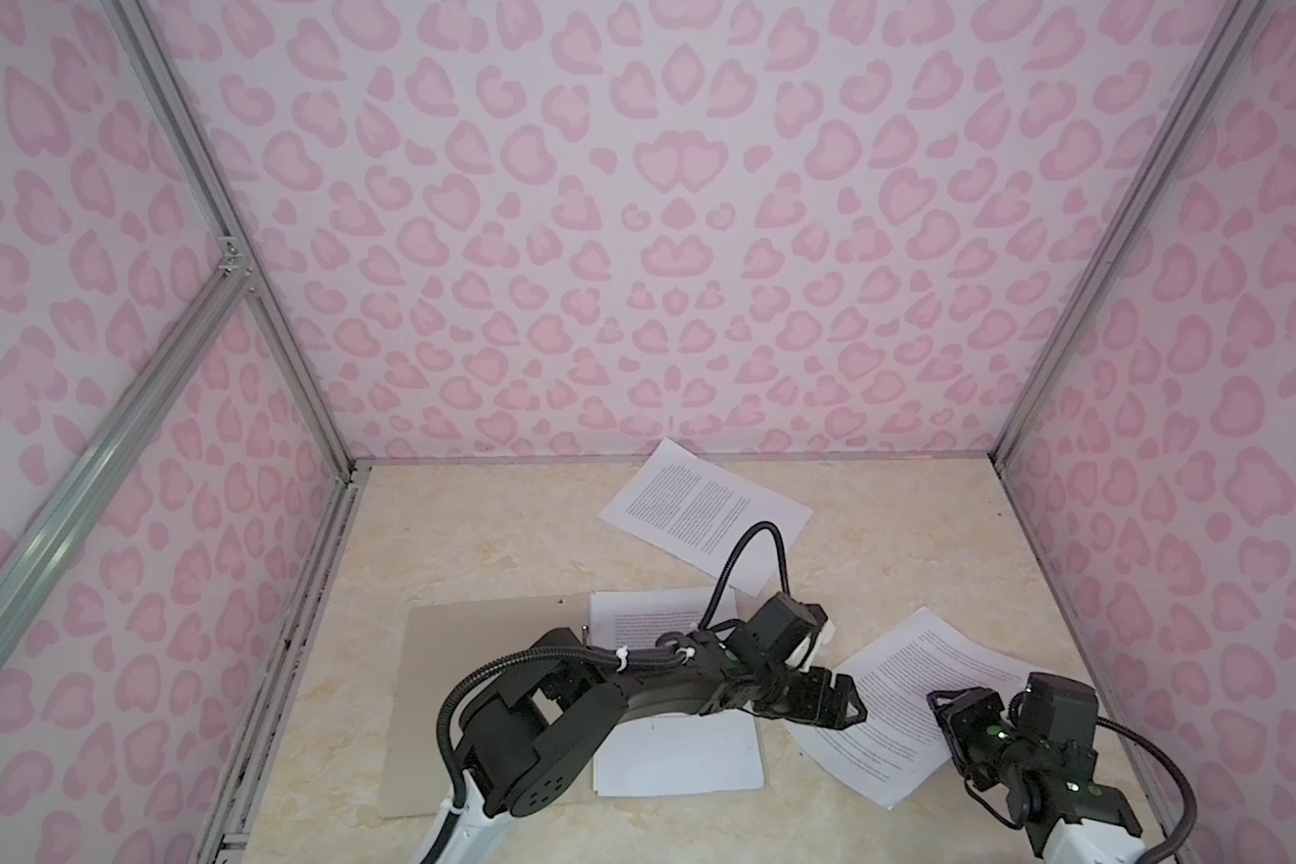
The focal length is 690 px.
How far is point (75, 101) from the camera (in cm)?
69.5
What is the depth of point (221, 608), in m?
0.94
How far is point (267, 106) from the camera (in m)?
0.83
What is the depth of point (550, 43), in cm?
79.3
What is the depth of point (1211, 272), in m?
0.82
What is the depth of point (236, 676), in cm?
96.9
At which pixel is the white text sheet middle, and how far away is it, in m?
(667, 502), 1.171 m
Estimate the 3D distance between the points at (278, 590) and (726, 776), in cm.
73.9
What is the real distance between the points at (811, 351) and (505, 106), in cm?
56.3
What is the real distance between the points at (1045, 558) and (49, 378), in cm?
135.6
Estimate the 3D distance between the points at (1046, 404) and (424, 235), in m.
1.00
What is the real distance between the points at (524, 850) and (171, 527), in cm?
58.0
